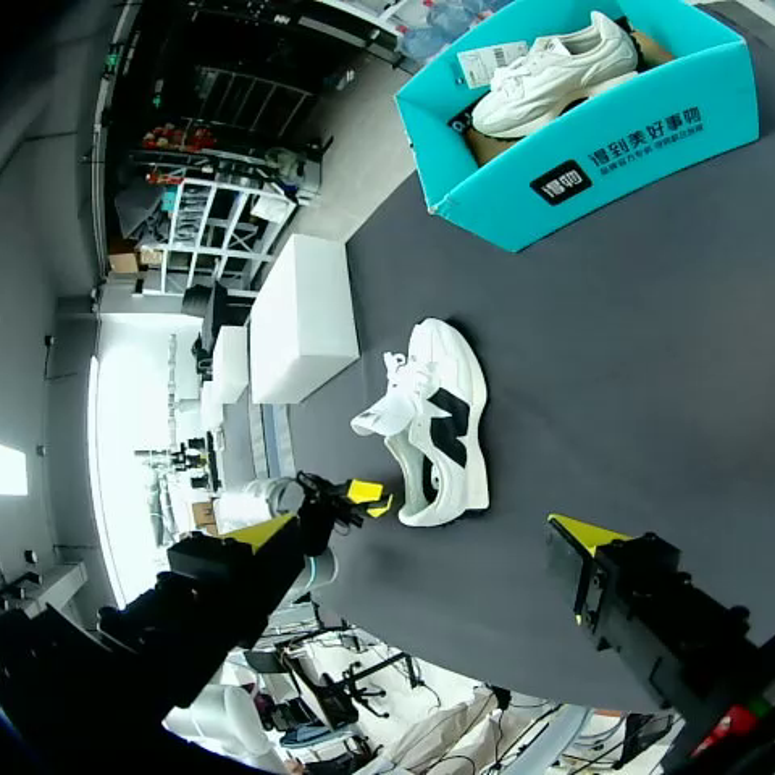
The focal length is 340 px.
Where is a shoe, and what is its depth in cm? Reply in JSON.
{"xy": [427, 415], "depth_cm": 42.9}
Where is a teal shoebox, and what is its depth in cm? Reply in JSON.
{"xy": [527, 192], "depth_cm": 29.8}
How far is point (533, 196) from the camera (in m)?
0.304
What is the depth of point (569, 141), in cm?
22.2
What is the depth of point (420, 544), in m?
0.570
